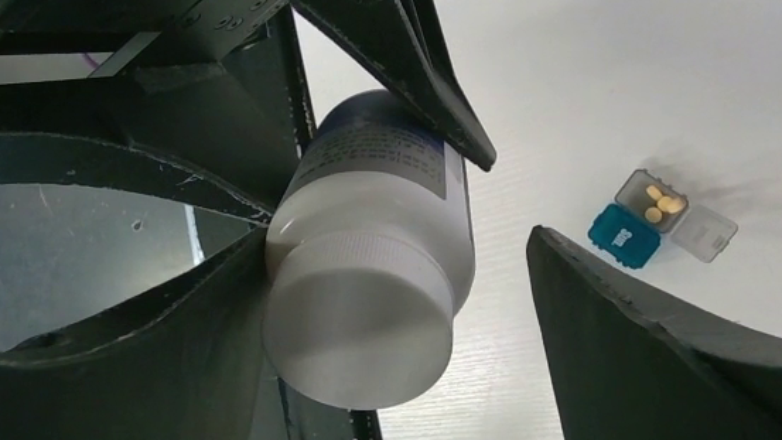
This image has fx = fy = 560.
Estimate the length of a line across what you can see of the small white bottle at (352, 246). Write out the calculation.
True span: about 4.8 cm
Edges: (272, 223), (472, 281)
Apparent span = sqrt((472 - 272)^2 + (281 - 223)^2) = 208 px
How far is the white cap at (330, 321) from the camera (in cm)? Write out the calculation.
True span: about 3.7 cm
Edges: (265, 321), (451, 321)
Apparent span = 451 - 265 = 186 px
Distance = focal length * true span / apparent span = 560 * 3.7 / 186 = 11.1 cm
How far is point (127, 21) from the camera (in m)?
0.123
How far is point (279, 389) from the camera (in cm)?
45.6
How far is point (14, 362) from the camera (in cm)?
5.7
